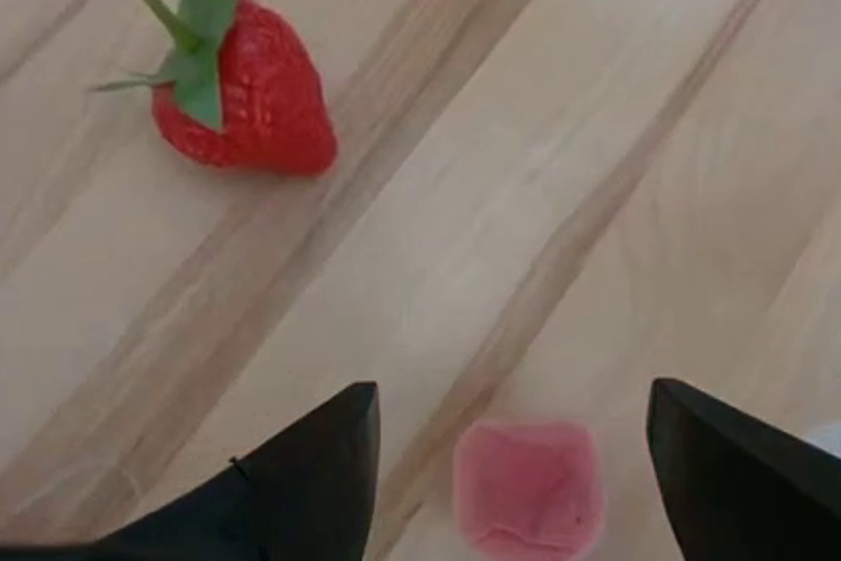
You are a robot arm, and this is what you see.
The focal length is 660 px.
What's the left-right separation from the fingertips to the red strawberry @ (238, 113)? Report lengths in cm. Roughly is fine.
5 centimetres left
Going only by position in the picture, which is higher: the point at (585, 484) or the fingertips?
The fingertips
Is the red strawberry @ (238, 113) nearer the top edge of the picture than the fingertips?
Yes
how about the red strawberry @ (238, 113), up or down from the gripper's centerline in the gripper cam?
Up
